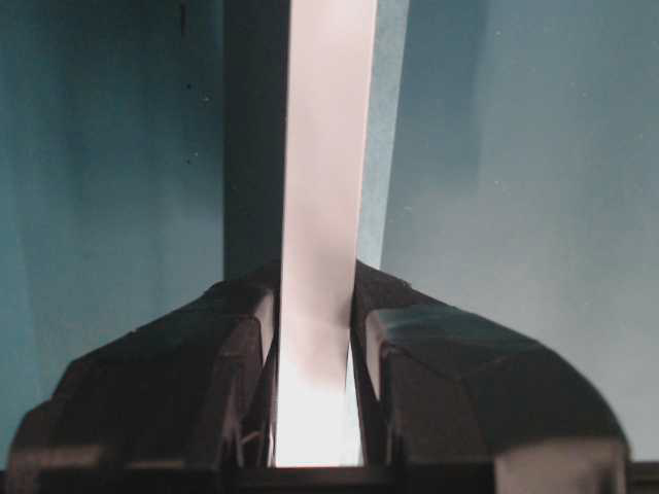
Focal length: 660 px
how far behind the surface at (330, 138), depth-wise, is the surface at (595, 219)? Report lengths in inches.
The surface at (595, 219) is farther by 2 inches.
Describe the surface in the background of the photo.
It is a smooth, blue-green surface with a few small dark marks.
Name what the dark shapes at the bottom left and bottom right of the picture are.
Gripper fingers
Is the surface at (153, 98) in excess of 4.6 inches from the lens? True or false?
true
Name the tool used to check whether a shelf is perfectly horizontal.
A spirit level
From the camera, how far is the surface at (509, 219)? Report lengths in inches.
It's roughly 7 inches from the lens.
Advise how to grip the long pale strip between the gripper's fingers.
Gently, from both long sides
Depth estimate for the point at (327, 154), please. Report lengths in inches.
Maybe 5 inches.
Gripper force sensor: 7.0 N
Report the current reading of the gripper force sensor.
The gripper force sensor reads 7.0 N.
